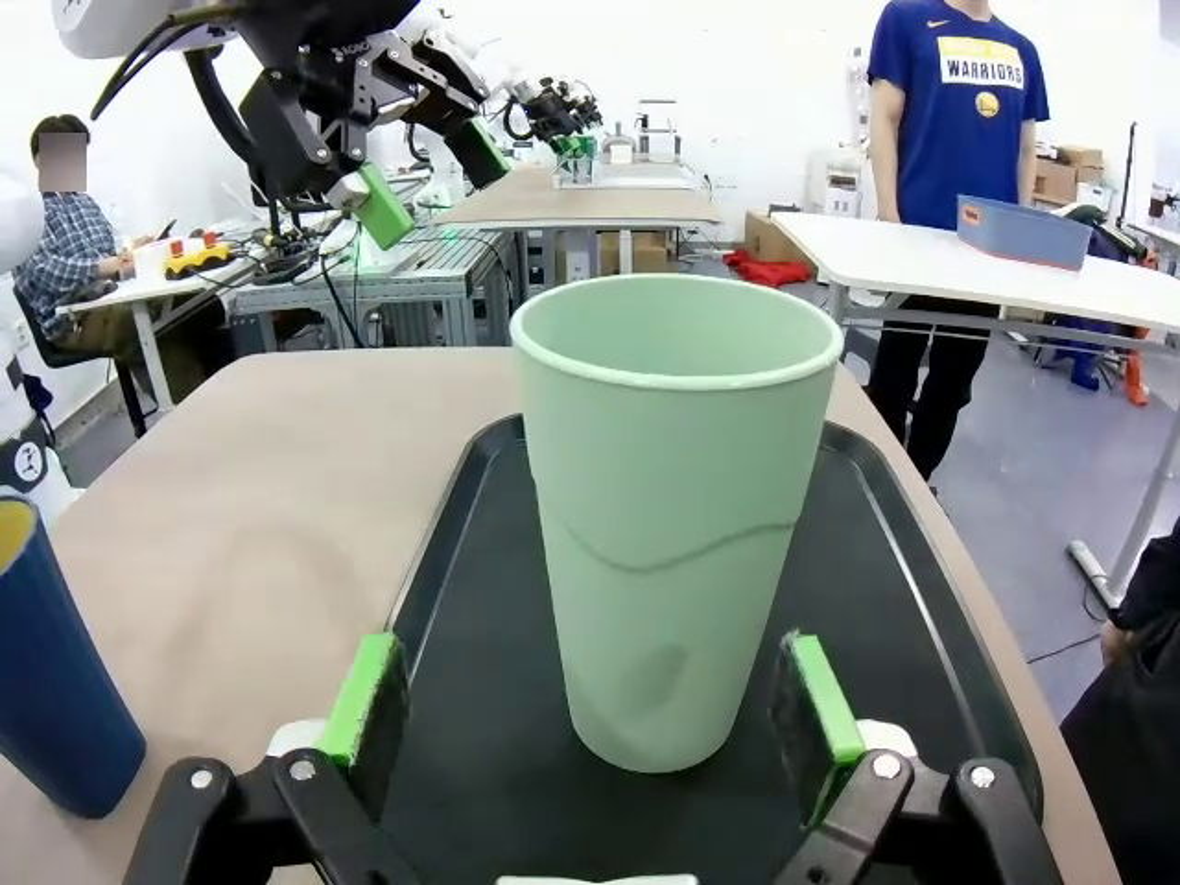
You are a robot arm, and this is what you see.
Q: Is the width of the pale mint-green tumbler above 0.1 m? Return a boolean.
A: False
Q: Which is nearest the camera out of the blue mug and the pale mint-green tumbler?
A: The pale mint-green tumbler
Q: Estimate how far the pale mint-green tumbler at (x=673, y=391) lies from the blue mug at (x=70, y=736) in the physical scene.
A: Approximately 0.24 m
